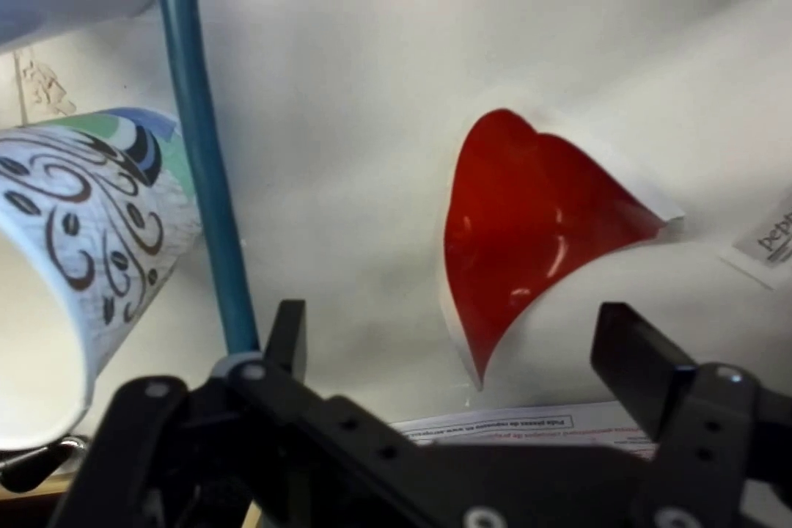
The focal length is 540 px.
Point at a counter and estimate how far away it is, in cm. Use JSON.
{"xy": [345, 182], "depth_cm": 22.1}
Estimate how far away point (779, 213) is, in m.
0.195
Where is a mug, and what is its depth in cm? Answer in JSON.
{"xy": [92, 210], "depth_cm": 14.4}
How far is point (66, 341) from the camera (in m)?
0.131
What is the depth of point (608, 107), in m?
0.189
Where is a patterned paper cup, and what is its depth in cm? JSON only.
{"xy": [42, 213], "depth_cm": 12.9}
